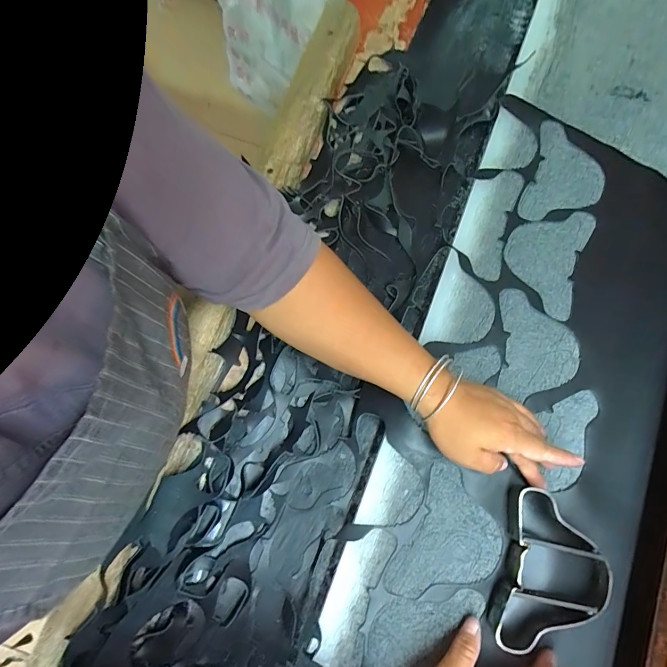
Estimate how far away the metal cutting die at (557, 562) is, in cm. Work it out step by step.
Edges: (526, 487), (526, 656)
Actual size: about 16.1 cm
Size in pixels = 656 - 487 = 169 px
Focal length: about 380 px
Depth = focal length * actual size / size in pixels = 380 * 16.1 / 169 = 36.2 cm
